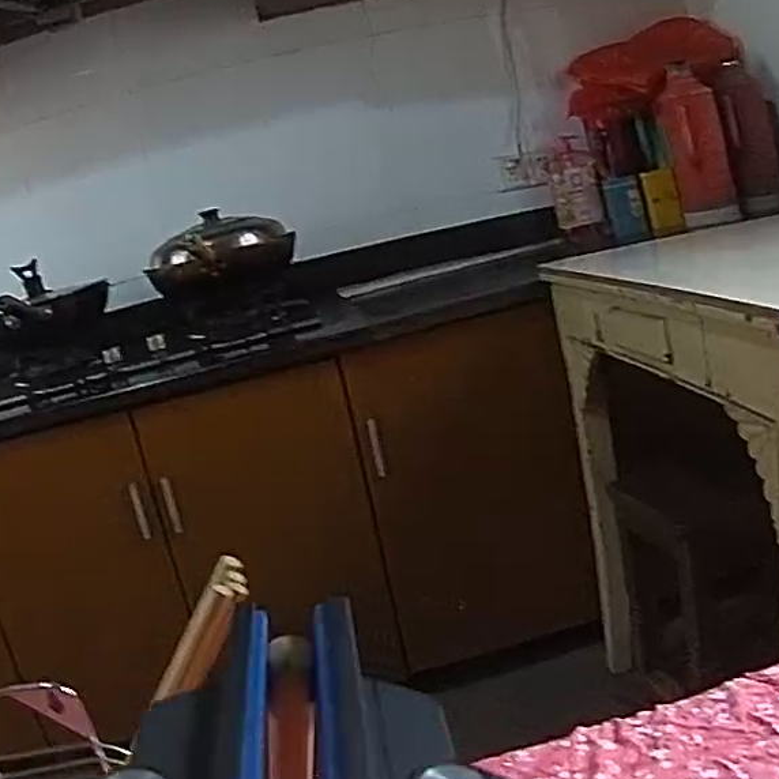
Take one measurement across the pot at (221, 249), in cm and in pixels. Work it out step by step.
True size ≈ 29.0 cm
Edges: (150, 262), (294, 231)
Apparent size = √((294 - 150)² + (262 - 231)²) = 147 px
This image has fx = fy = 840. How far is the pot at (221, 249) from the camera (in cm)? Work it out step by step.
Depth = focal length × true size / apparent size = 840 × 29.0 / 147 = 165.7 cm
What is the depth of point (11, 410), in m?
1.501
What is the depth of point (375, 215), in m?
1.933
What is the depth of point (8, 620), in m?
1.513
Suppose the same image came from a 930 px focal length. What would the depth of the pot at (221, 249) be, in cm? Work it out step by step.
Depth = focal length × true size / apparent size = 930 × 29.0 / 147 = 183.5 cm
